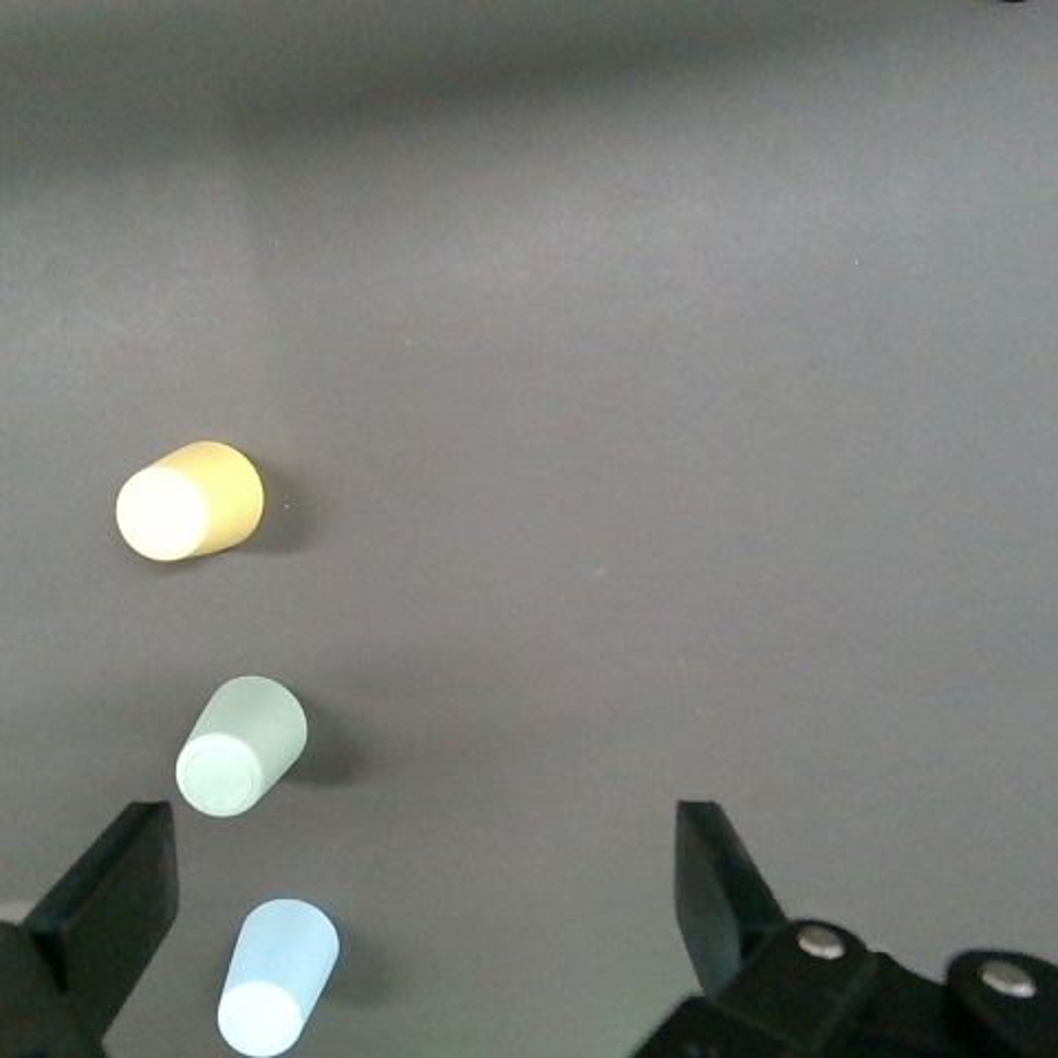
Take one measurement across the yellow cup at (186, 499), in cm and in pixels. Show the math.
Actual span ≈ 6.6 cm
Edges: (165, 456), (214, 553)
Span in the image = √((214 - 165)² + (553 - 456)²) = 109 px
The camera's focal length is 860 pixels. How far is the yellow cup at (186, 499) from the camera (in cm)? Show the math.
Depth = focal length × actual span / span in the image = 860 × 6.6 / 109 = 52.1 cm
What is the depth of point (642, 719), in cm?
61.1
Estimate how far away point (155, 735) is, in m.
0.625
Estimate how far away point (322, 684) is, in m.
0.615
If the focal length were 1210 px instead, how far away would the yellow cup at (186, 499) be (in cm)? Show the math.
Depth = focal length × actual span / span in the image = 1210 × 6.6 / 109 = 73.3 cm
